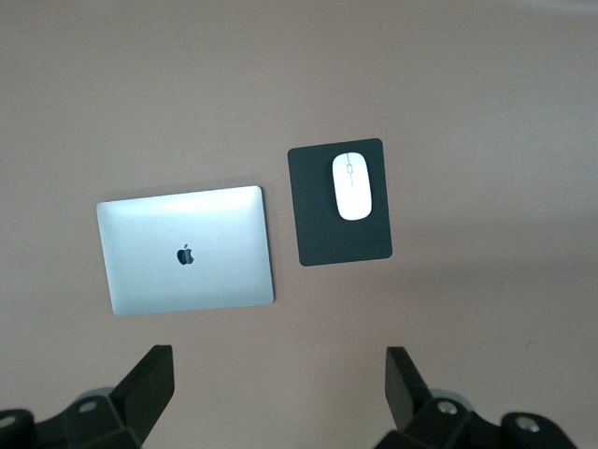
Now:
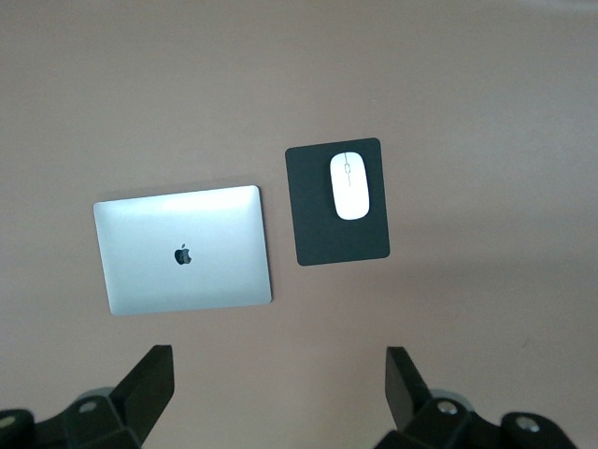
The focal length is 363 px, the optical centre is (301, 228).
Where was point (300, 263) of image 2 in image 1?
[302, 263]
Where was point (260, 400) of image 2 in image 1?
[262, 400]
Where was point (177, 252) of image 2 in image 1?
[179, 252]
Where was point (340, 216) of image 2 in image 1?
[342, 217]
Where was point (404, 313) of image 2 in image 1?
[406, 314]
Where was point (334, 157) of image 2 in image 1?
[336, 158]
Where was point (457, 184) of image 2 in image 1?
[459, 185]
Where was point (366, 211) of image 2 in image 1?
[369, 212]
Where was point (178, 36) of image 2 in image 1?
[181, 36]
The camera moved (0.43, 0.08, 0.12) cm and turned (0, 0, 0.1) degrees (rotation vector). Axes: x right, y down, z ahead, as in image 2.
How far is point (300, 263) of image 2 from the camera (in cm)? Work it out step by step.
Same point in image 1: (302, 263)
Lens distortion: small
Corrected for the turn = (302, 263) rotated by (0, 0, -0.1) degrees = (302, 263)
Parallax in x = 302 - 300 = 2 px, too small to triangulate
Depth ≈ 65.0 cm
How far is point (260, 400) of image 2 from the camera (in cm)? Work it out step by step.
Same point in image 1: (262, 400)
Lens distortion: small
Corrected for the turn = (262, 400) rotated by (0, 0, -0.1) degrees = (262, 400)
Parallax in x = 262 - 260 = 2 px, too small to triangulate
Depth ≈ 68.3 cm
